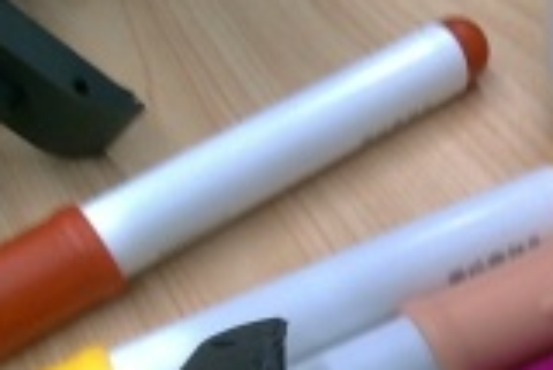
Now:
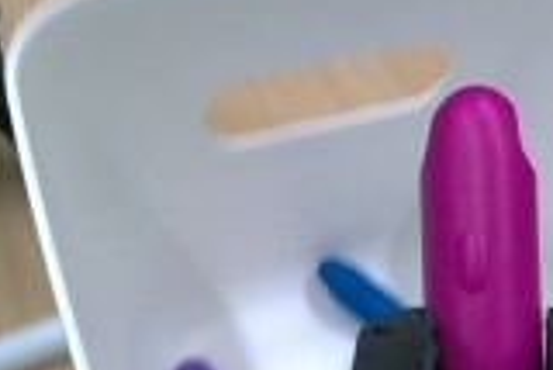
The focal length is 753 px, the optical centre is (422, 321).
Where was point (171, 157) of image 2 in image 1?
out of view
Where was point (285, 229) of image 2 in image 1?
out of view
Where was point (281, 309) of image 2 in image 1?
out of view
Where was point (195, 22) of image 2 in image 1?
out of view
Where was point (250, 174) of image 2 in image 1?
out of view
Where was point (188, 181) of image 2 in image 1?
out of view
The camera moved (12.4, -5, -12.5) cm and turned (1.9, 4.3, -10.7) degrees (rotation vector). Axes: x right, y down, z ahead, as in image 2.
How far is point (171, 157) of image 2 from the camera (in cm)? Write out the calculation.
Same point in image 1: out of view, so can't triangulate
Depth by eye ≈ 22.5 cm
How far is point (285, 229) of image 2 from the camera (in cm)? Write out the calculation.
Same point in image 1: out of view, so can't triangulate
Depth by eye ≈ 28.0 cm
